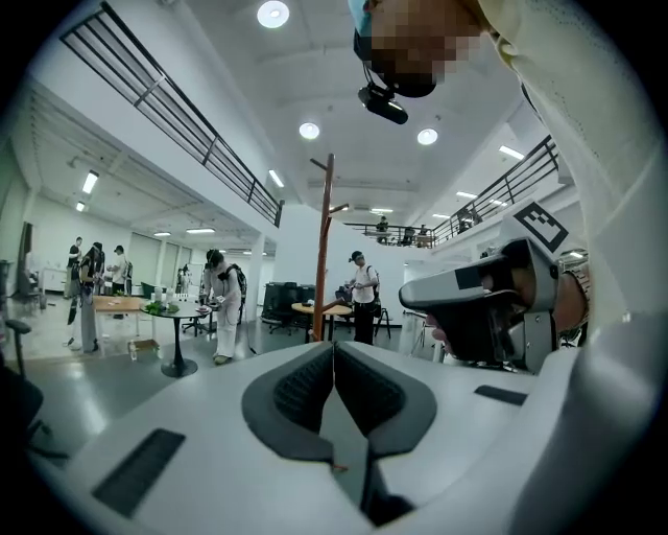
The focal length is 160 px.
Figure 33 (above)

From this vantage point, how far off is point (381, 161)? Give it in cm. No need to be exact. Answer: 532 cm
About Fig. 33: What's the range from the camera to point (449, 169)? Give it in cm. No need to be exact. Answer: 469 cm
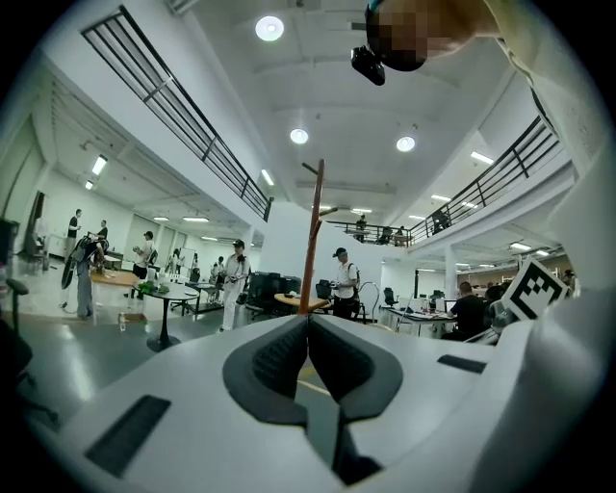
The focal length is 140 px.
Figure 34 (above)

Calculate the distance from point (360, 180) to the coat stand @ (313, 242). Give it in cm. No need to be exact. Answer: 706 cm
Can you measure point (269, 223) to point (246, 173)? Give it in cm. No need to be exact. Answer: 205 cm
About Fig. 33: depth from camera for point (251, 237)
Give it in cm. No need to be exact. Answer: 457 cm
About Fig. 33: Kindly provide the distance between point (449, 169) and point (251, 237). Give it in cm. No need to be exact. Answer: 755 cm
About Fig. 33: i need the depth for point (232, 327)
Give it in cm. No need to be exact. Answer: 195 cm
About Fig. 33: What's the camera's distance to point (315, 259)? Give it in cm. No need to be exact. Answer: 491 cm
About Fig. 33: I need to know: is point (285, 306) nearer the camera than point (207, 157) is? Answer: no
